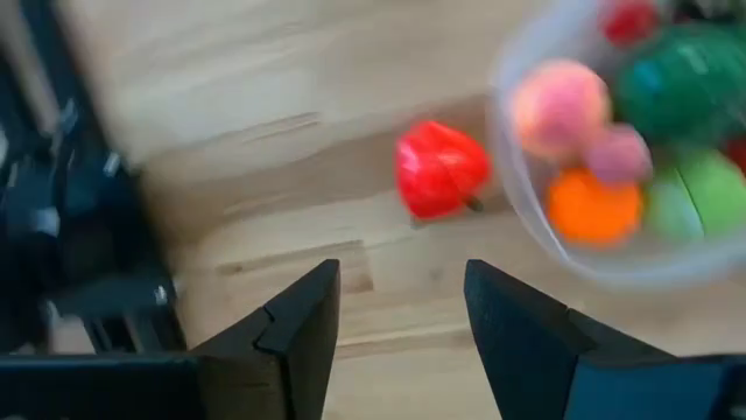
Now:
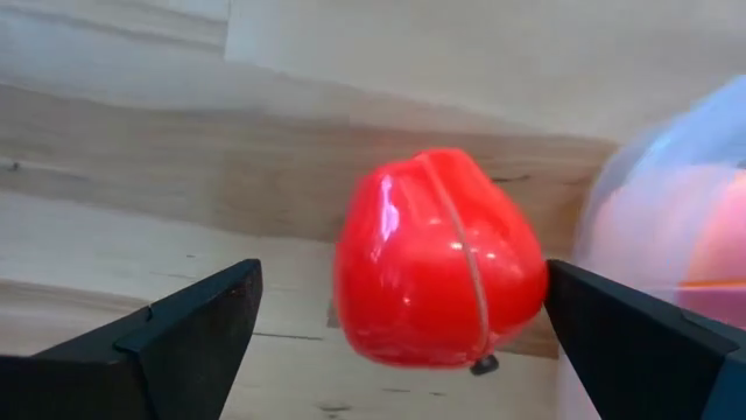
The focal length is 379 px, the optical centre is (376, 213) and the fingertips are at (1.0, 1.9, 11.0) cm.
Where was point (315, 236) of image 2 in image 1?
[391, 187]
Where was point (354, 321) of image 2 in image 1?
[409, 205]
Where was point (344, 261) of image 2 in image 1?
[399, 184]
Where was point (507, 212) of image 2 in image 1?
[457, 142]
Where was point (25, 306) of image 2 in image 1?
[280, 265]
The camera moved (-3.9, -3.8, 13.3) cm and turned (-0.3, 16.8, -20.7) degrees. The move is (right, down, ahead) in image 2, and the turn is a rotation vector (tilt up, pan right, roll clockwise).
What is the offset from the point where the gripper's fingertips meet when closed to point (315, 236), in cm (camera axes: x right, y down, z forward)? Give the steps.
Same point in image 1: (391, 187)
Lens distortion: small
Without the rotation = (391, 187) rotated by (0.3, -16.8, 20.7) degrees = (289, 171)
Parallax in y = 171 - 236 = -65 px
Pixels from centre = 171 - 213 = -42 px
Depth = (focal length · move down - pixels from centre · move ahead) / parallax = (379 · (-3.8) - (-42) · 13.3) / (-65) = (-1440.2 - (-558.6)) / (-65) = -881.6 / (-65) = 13.6 cm
Right of the camera = (x - centre x) · depth / focal length = (315 - 376) · 13.6 / 379 = -2.2 cm
Down from the camera = (y - centre y) · depth / focal length = (236 - 213) · 13.6 / 379 = 0.8 cm
From the fingertips = (right, down, depth) - fingertips = (-2.2, 0.8, 13.6) - (1.0, 1.9, 11.0) = (-3.2, -1.1, 2.6) cm
Is that point where the fingertips would close? no
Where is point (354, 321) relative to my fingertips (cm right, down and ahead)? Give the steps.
Same point in image 1: (409, 205)
Lens distortion: small
Without the rotation = (409, 205) rotated by (0.3, -16.8, 20.7) degrees = (300, 195)
Parallax in y = 195 - 321 = -126 px
Pixels from centre = 195 - 213 = -18 px
Depth = (focal length · move down - pixels from centre · move ahead) / parallax = (379 · (-3.8) - (-18) · 13.3) / (-126) = (-1440.2 - (-239.4)) / (-126) = -1200.8 / (-126) = 9.5 cm
Right of the camera = (x - centre x) · depth / focal length = (354 - 376) · 9.5 / 379 = -0.6 cm
Down from the camera = (y - centre y) · depth / focal length = (321 - 213) · 9.5 / 379 = 2.7 cm
From the fingertips = (right, down, depth) - fingertips = (-0.6, 2.7, 9.5) - (1.0, 1.9, 11.0) = (-1.6, 0.8, -1.5) cm
Is that point where the fingertips would close? yes
